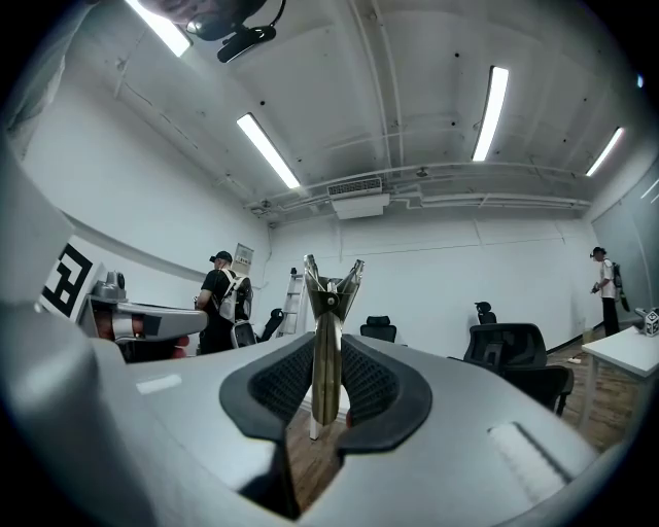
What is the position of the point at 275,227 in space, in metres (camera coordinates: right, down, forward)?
(-4.146, -2.605, 12.803)

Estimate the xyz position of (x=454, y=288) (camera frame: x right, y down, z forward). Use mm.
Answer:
(6782, 1576, 6611)

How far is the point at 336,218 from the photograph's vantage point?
10.84 metres

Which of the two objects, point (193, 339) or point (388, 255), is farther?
point (388, 255)

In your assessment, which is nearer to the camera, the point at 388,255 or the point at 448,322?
the point at 448,322

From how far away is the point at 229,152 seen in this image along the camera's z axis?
6.70m

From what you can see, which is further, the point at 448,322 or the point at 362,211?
the point at 362,211

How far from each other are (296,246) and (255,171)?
5.68 metres

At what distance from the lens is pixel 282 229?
12441mm

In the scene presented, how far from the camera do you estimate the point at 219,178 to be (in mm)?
7877

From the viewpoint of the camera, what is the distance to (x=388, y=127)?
18.843 ft

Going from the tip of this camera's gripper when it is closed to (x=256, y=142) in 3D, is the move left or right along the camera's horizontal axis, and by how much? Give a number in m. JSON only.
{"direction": "left", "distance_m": 2.464}

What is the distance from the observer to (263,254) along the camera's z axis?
1151.1cm

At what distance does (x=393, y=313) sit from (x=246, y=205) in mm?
11211

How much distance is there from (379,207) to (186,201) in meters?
10.65

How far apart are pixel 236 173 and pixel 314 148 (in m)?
4.88

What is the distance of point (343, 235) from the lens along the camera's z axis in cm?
1015.2

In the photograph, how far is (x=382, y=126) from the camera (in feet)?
18.42

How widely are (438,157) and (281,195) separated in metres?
9.43

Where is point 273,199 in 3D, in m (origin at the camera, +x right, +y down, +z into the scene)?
(-3.463, -4.065, 9.984)

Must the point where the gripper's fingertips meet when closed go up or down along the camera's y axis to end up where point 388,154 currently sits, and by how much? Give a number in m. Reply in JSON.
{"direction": "up", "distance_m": 5.053}

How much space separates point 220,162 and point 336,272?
9464 mm

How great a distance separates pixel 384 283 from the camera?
813.2 centimetres

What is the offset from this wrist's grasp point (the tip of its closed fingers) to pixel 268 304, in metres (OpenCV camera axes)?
(-3.935, 3.185, 10.290)

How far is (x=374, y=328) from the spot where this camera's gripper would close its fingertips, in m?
7.44
